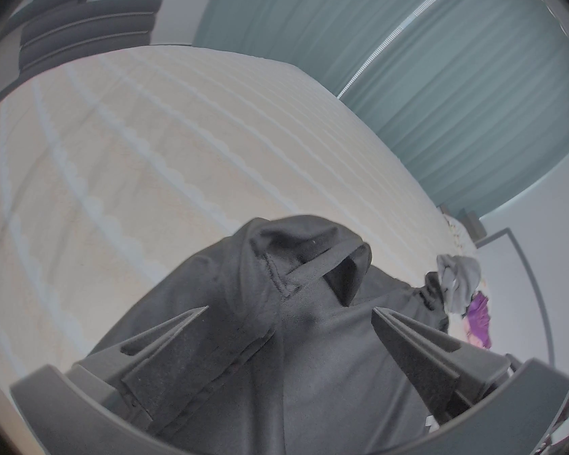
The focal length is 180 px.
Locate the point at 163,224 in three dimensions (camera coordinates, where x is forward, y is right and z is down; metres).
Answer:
(0.130, -0.102, -0.003)

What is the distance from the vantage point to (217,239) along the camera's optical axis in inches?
5.90

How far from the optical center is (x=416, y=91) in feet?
2.744

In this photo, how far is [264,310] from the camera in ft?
0.426

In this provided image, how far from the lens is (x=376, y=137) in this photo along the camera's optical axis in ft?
2.862

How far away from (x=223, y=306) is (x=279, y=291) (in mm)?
48

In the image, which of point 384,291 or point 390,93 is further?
point 390,93

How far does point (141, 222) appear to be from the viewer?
0.397 feet

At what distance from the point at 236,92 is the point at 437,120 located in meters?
1.443

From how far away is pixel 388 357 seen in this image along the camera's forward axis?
0.563 ft

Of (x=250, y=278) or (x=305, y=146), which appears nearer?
(x=250, y=278)

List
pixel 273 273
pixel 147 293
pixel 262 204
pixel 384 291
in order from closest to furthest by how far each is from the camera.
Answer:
pixel 147 293 < pixel 273 273 < pixel 262 204 < pixel 384 291

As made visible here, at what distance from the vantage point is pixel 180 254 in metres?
0.128

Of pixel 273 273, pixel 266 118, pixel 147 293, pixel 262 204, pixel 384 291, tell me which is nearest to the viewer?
pixel 147 293

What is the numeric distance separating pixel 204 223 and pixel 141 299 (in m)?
0.081

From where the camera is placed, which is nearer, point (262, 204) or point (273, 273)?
point (273, 273)

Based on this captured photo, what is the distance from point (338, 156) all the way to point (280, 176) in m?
0.217

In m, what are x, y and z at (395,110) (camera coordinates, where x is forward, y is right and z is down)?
(0.999, 0.815, -0.868)

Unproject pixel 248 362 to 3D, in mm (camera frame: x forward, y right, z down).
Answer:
(109, -28, 101)

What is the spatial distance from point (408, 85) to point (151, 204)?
155.6cm

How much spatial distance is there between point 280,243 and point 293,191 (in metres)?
0.099

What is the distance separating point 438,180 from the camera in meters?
1.153

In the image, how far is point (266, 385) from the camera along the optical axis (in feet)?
0.345
